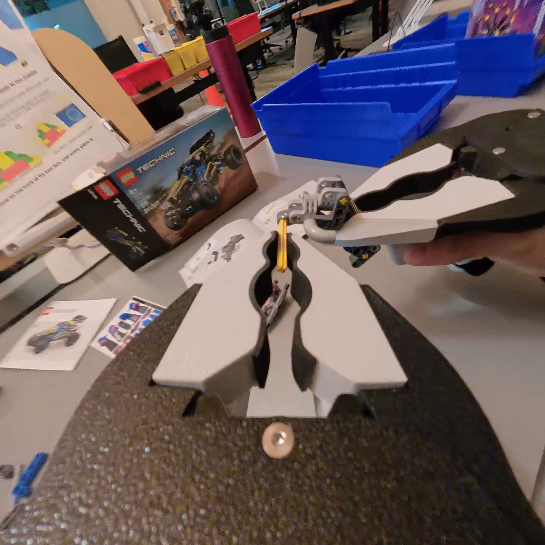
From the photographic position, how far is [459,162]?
0.540 feet

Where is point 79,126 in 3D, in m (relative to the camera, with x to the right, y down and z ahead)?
(-0.293, -0.224, 0.396)

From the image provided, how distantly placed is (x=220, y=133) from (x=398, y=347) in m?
0.41

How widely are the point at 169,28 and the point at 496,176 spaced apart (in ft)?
8.30

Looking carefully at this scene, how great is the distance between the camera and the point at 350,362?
6.9cm

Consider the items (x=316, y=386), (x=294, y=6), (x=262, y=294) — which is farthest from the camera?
(x=294, y=6)

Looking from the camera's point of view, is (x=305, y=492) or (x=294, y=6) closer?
(x=305, y=492)

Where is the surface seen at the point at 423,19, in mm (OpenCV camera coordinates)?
(610, -1020, 981)

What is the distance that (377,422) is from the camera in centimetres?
5.7

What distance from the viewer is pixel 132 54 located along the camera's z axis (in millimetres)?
2219

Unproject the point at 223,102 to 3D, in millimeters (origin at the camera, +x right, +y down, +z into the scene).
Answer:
(-569, -1983, 2959)

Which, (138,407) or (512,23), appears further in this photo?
(512,23)

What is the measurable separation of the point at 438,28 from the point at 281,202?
67.8cm

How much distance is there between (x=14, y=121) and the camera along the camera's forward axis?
0.36m

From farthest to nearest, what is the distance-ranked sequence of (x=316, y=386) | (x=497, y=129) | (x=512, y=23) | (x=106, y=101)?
(x=512, y=23), (x=106, y=101), (x=497, y=129), (x=316, y=386)

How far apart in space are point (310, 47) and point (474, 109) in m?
3.27

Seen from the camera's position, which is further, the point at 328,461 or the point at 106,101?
the point at 106,101

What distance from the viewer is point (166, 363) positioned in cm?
7.0

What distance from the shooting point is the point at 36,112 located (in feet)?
1.22

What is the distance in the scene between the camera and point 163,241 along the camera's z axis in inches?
16.39

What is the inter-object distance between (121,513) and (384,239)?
151 millimetres

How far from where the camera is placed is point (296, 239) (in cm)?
12.4

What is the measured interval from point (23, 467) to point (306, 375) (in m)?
0.35
